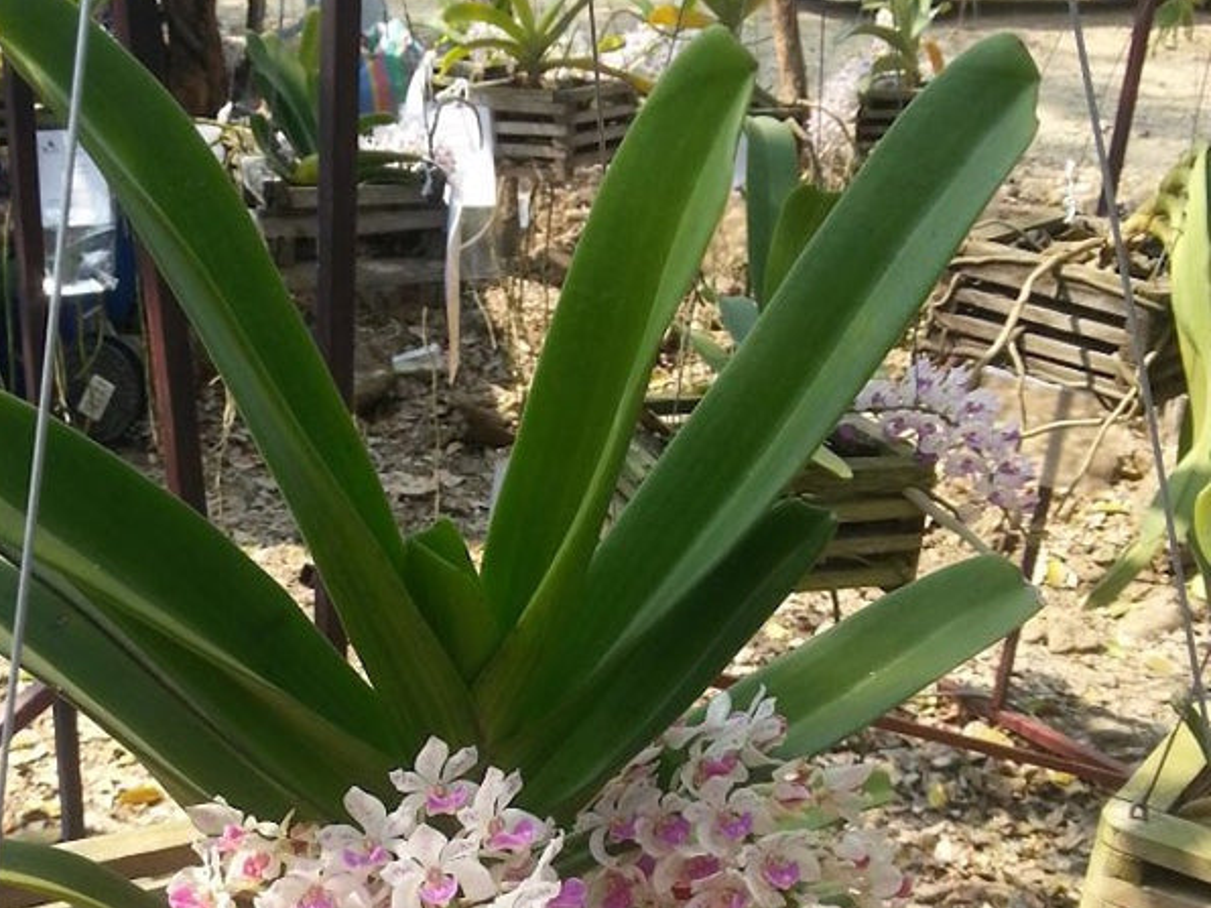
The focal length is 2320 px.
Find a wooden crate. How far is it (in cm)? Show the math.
Location: (854, 502)
Endpoints: (651, 425), (923, 535)
Size in pixels = sqrt((923 - 651)**2 + (535 - 425)**2) = 293 px
Physical size ~ 18.2 cm
Depth = focal length * physical size / size in pixels = 2320 * 18.2 / 293 = 144.1 cm
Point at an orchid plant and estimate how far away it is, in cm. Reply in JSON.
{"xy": [498, 701], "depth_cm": 85.0}
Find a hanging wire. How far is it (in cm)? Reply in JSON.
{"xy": [21, 628], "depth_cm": 69.7}
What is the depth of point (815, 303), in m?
0.802
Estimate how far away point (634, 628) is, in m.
0.836
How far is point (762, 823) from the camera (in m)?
0.798
